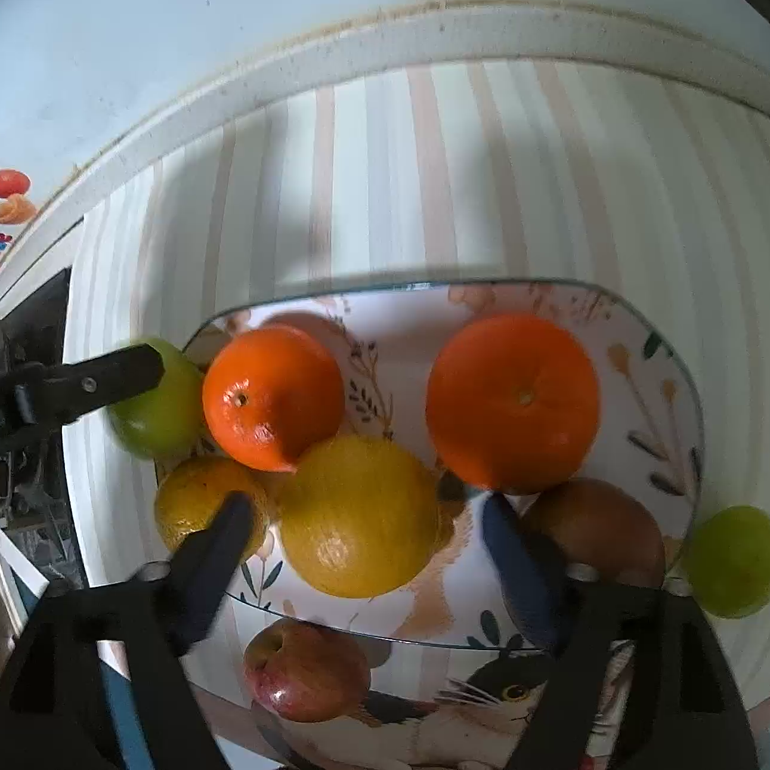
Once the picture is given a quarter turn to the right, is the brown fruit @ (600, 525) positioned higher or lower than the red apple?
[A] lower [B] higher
A
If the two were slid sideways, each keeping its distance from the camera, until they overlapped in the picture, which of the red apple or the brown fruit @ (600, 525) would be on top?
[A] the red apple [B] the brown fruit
B
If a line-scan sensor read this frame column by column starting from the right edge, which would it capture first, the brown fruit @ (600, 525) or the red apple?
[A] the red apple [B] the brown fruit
B
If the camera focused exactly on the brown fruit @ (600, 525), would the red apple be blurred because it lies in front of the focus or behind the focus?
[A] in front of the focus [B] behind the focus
B
